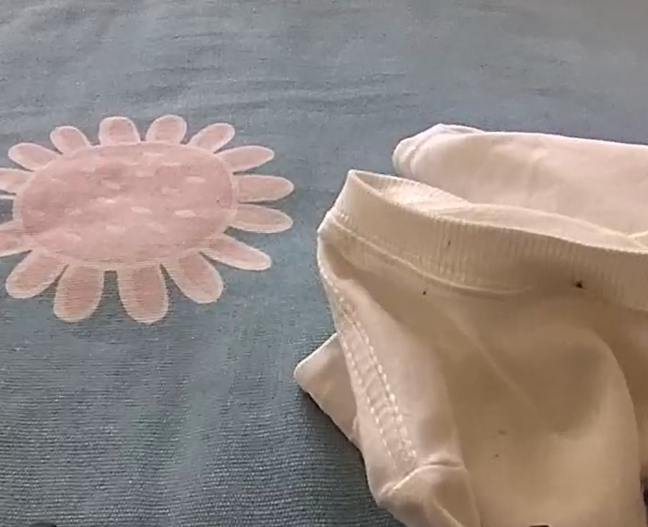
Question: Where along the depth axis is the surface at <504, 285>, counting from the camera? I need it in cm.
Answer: Looks like 17.8 centimeters.

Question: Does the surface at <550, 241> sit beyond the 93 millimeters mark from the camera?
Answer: Yes

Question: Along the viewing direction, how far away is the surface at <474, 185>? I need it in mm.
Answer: I'd say 238 millimeters.

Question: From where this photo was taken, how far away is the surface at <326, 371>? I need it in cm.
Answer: 22.3 centimeters from the camera.

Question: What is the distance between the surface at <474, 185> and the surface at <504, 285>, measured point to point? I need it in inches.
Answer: Roughly 2.7 inches.

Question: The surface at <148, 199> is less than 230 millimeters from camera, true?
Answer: No

